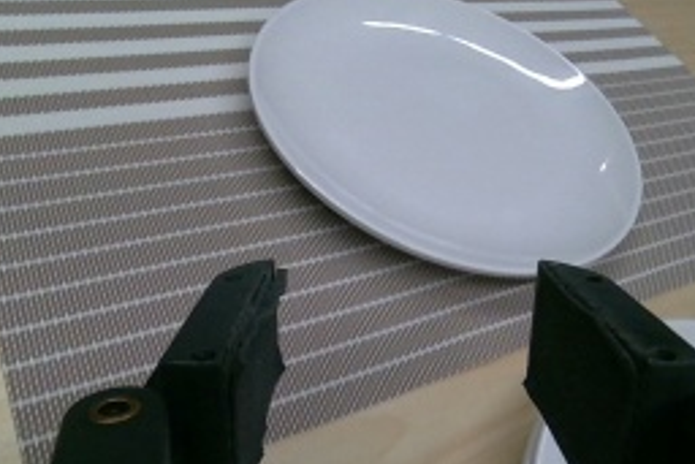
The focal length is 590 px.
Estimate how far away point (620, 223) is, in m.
0.276
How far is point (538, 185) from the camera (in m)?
0.297
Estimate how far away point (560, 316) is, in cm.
9.3
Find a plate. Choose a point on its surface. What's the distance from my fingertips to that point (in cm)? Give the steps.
Where the fingertips would meet: pixel (408, 318), depth ≈ 11.4 cm
Plate: pixel (441, 126), depth ≈ 30.3 cm
Forward = object depth - fingertip depth = 30.3 - 11.4 = 18.9 cm
Right of the fingertips ≈ 3.3 cm
Down from the fingertips ≈ -8.7 cm
Total distance = √(forward² + right² + down²) = √(18.9² + 3.3² + (-8.7)²) = 21.1 cm
